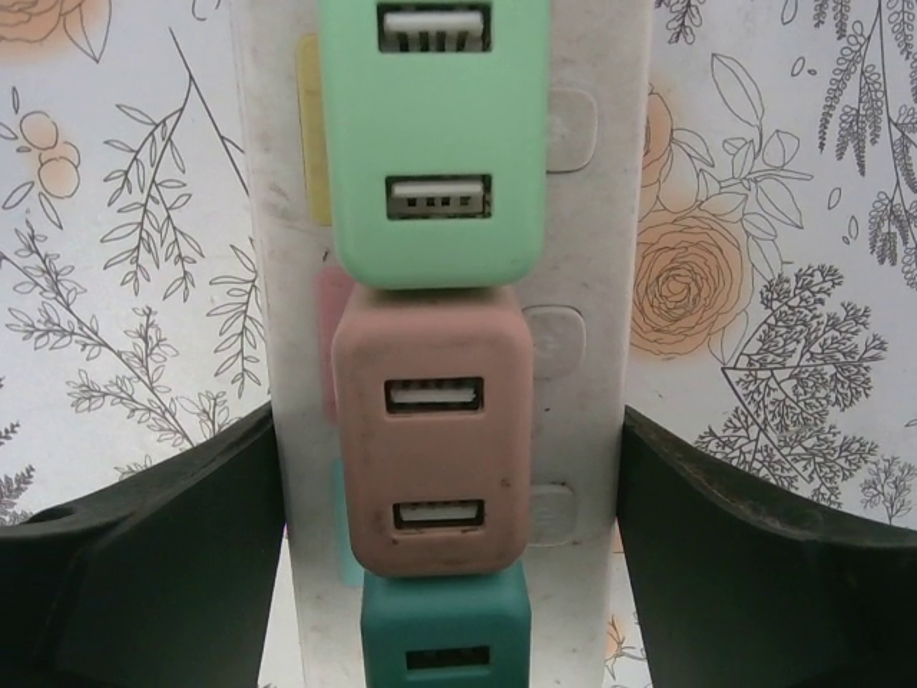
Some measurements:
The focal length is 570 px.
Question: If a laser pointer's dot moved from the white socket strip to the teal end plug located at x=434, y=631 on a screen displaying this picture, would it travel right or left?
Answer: left

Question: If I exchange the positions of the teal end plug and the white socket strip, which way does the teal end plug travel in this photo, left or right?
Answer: right

